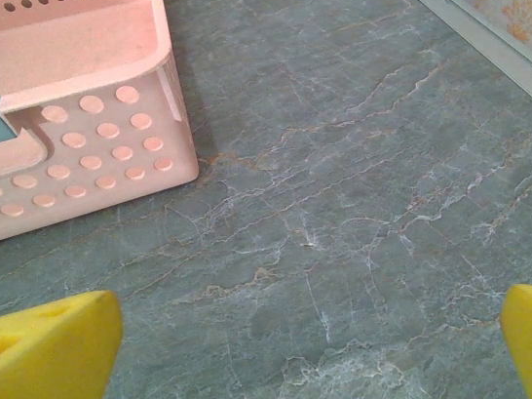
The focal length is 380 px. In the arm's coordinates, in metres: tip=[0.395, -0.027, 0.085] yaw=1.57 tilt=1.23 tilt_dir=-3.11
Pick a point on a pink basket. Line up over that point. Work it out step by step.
Pink basket: pixel (86, 86)
Where the gripper would land: (324, 384)
Offset right in the image ~ -0.084 m
Offset up in the image ~ 0.081 m
Image right, in the arm's axes = (cos(yaw), sin(yaw)) = (cos(1.57), sin(1.57)) = (0.001, 1.000)
Image up, in the arm's axes = (-sin(yaw), cos(yaw)) = (-1.000, 0.001)
Move = offset right * image right + offset up * image up = -0.084 * (0.001, 1.000) + 0.081 * (-1.000, 0.001) = (-0.081, -0.084) m
Goal = tip + move = (0.395, -0.027) + (-0.081, -0.084) = (0.314, -0.111) m
Length of the move = sqrt((-0.081)**2 + (-0.084)**2) = 0.117 m
Lined up before the move (within 0.02 m)? 0.117 >= 0.02, so no
